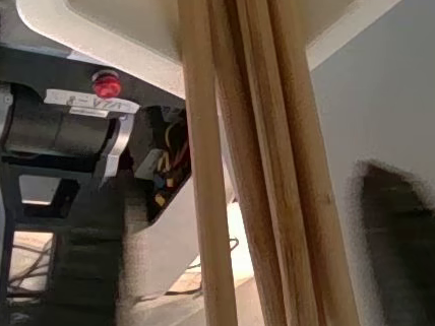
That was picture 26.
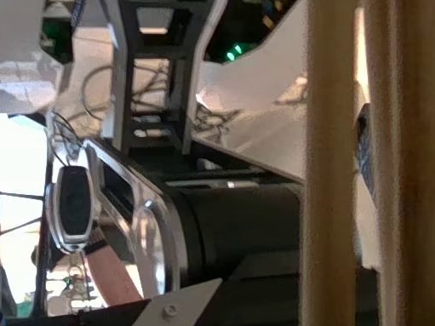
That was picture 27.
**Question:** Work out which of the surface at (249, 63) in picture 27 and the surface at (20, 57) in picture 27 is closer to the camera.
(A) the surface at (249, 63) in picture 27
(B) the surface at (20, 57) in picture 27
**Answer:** B

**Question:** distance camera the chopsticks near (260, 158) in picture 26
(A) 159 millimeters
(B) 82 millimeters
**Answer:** A

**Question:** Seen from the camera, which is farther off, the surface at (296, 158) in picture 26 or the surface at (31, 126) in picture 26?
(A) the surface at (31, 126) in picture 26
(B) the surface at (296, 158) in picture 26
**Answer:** A

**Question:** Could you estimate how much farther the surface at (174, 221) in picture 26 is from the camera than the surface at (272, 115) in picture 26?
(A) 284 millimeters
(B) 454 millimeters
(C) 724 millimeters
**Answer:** C

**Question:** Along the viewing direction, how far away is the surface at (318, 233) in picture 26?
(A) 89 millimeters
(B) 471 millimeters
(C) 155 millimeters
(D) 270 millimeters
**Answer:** C

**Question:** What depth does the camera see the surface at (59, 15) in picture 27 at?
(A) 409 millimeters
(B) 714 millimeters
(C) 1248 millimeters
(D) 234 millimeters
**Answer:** B

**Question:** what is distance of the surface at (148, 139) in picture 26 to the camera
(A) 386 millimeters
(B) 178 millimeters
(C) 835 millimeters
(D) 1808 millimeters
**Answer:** C

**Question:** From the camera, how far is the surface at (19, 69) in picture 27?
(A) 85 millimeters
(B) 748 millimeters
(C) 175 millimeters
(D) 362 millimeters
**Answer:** B

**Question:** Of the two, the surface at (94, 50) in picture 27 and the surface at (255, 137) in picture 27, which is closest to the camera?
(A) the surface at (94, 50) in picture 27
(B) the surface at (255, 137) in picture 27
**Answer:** A

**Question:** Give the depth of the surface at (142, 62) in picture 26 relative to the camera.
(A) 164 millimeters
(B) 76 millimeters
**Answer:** A

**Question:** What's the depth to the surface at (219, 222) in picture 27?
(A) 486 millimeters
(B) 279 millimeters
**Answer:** A

